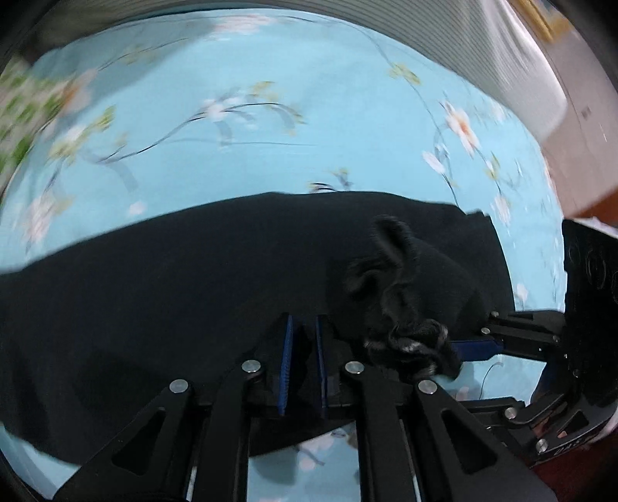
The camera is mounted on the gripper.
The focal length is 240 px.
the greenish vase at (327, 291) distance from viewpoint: Not in frame
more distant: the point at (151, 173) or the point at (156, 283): The point at (151, 173)
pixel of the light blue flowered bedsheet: (270, 154)
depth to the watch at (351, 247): Not in the image
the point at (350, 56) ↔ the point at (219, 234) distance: 307 mm
